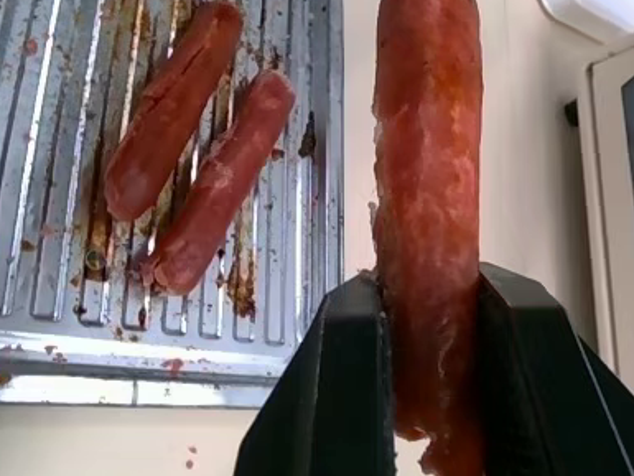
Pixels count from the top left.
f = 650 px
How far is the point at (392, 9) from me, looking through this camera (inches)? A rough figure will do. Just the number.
4
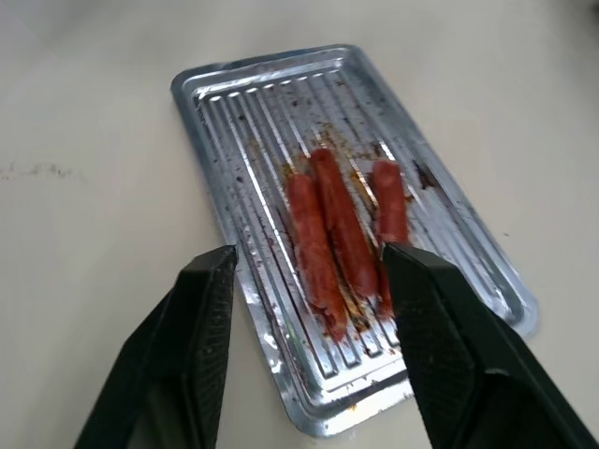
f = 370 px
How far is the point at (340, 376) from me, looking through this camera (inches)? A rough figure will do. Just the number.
7
